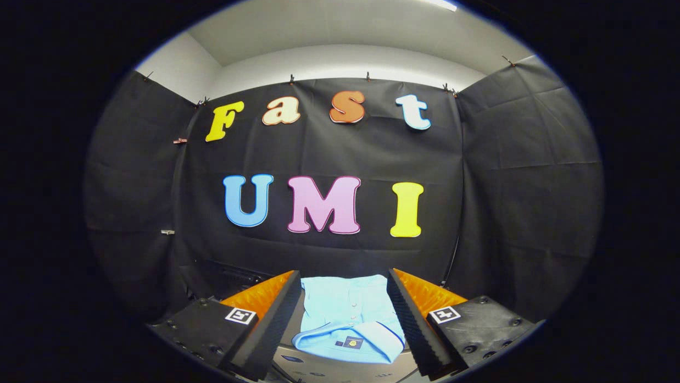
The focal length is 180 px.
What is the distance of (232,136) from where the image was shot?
916mm

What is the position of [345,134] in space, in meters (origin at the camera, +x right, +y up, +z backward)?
(0.025, 0.336, -0.889)

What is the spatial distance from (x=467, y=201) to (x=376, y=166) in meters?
0.536

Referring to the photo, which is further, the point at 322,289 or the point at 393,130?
the point at 393,130

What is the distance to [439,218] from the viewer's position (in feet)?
2.645

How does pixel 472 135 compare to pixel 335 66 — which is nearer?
pixel 472 135

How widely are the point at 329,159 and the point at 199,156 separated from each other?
0.889 m

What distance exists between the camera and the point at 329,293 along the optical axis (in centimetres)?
38.1

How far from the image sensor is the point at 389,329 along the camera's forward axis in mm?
215

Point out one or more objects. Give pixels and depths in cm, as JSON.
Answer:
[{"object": "small square marker", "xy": [240, 315], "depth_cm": 5.7}, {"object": "light blue shirt", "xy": [347, 318], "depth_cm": 27.4}]

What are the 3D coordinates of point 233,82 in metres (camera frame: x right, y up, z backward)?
(-1.035, 1.226, -1.182)

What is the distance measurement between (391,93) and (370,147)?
1.501 ft

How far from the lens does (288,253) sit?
2.680 ft

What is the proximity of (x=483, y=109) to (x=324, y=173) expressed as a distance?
0.994 m

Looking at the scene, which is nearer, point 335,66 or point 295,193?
point 295,193

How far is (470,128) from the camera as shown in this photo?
779mm

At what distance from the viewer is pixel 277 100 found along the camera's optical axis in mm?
943

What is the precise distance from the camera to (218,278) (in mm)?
486
